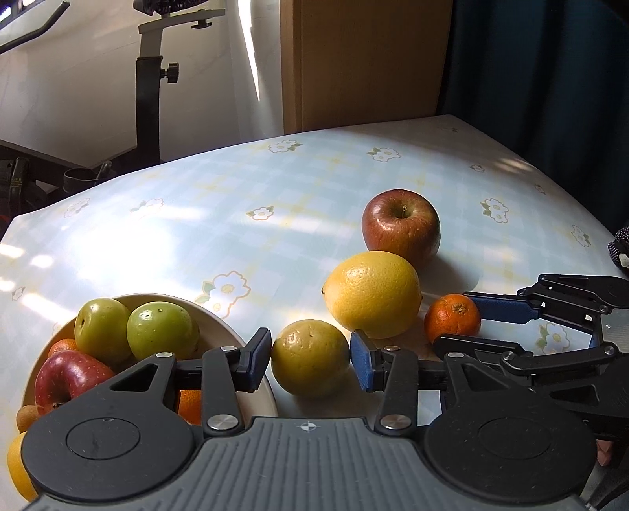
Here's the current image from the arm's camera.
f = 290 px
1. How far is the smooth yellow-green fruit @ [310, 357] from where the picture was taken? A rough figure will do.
The distance between the camera and the smooth yellow-green fruit @ [310, 357] comes out to 14 centimetres.
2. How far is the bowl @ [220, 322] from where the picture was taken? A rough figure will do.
The distance between the camera and the bowl @ [220, 322] comes out to 17 centimetres.
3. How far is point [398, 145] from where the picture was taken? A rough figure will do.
The distance between the camera and point [398, 145] comes out to 38 centimetres.
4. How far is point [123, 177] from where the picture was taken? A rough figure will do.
The distance between the camera and point [123, 177] comes out to 35 centimetres.
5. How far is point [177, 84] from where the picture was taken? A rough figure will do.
The distance between the camera and point [177, 84] comes out to 74 centimetres.
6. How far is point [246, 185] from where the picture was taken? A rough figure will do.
The distance between the camera and point [246, 185] comes out to 31 centimetres.
